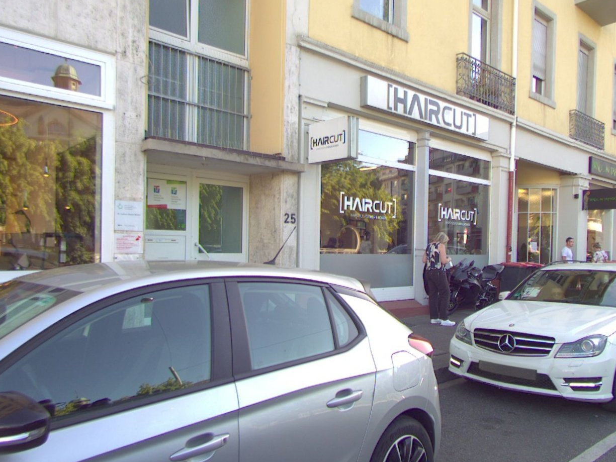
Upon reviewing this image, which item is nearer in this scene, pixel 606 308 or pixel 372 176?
pixel 606 308

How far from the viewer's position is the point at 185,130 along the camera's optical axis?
24.8ft

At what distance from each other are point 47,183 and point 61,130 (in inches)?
46.5

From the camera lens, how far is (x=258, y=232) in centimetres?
815

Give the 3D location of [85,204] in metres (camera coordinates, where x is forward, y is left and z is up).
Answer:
(7.02, 3.12, 0.35)

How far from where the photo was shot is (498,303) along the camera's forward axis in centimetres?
593

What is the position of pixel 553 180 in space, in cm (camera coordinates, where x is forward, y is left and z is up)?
(1522, -746, 146)

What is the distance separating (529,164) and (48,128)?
1313 centimetres

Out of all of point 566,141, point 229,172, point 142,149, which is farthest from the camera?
point 566,141

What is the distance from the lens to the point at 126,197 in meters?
6.12

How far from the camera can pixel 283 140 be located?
7730 millimetres

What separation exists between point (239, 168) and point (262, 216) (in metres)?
0.82

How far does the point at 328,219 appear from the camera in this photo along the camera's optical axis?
50.3 ft

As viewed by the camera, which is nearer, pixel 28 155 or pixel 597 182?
pixel 28 155

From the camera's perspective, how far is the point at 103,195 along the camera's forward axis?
231 inches

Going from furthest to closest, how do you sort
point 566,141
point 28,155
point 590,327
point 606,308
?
point 566,141 → point 28,155 → point 606,308 → point 590,327

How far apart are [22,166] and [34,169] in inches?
41.7

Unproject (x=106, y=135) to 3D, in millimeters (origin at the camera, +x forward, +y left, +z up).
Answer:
(6036, 2418, 1096)

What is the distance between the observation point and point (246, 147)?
8316 mm

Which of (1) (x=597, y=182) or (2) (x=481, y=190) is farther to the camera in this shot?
(1) (x=597, y=182)

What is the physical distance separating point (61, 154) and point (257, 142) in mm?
3122

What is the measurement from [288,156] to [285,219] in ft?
3.10

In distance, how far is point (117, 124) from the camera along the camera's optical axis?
19.9 feet
